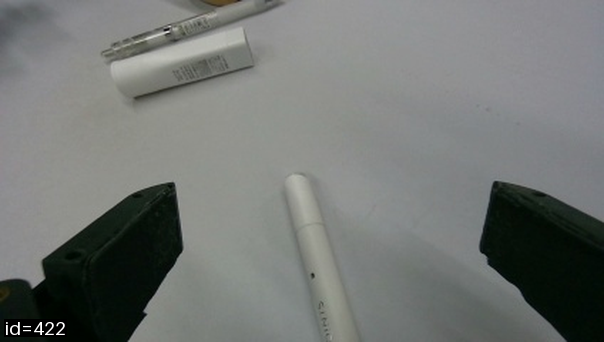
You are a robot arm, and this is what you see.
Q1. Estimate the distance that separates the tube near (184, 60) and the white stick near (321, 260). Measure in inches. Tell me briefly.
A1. roughly 6.0 inches

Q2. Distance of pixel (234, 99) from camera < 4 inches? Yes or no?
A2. no

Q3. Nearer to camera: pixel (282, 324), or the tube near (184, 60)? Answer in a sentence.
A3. Pixel (282, 324) is nearer.

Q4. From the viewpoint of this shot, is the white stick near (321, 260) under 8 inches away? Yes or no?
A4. yes

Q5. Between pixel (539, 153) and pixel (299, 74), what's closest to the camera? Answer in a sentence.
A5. Pixel (539, 153) is nearer the lens.

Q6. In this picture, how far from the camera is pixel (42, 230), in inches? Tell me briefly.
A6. Around 6.5 inches.

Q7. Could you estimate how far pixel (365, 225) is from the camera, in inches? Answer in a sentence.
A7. The depth is 5.3 inches.

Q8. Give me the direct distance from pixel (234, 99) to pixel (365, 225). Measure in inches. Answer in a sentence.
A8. It comes to 4.5 inches.

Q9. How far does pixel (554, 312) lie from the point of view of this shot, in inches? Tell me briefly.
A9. Approximately 2.6 inches.

